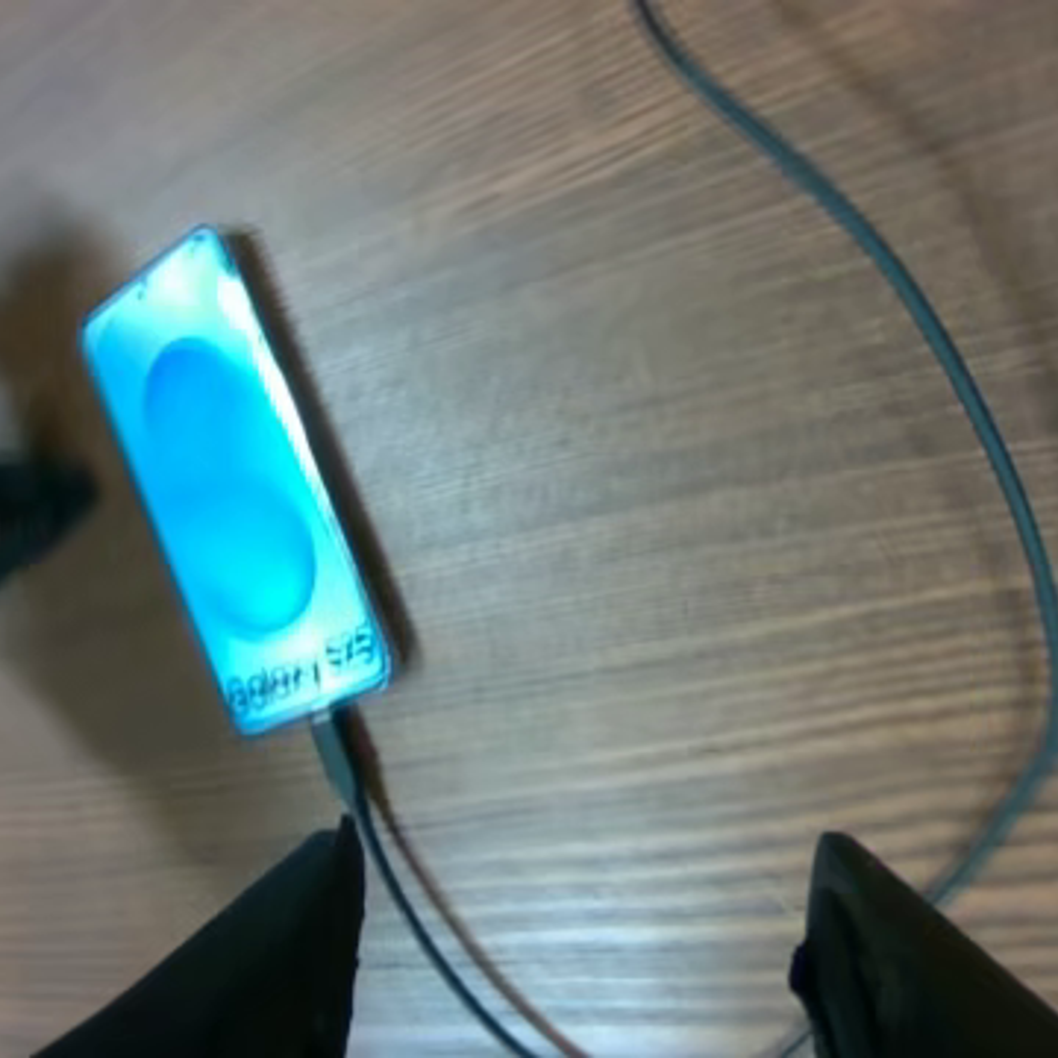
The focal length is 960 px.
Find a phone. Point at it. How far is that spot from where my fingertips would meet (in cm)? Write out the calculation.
Where the fingertips would meet: pixel (582, 876), depth: about 9.5 cm
Phone: pixel (177, 351), depth: about 28.8 cm
Ahead = object depth - fingertip depth = 28.8 - 9.5 = 19.3 cm
Right of the fingertips: about -12.3 cm
Down from the fingertips: about -8.8 cm
Distance = sqrt(ahead^2 + right^2 + down^2) = sqrt(19.3^2 + (-12.3)^2 + (-8.8)^2) = 24.5 cm
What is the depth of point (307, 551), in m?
0.28
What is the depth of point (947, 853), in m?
0.23
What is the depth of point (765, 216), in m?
0.22
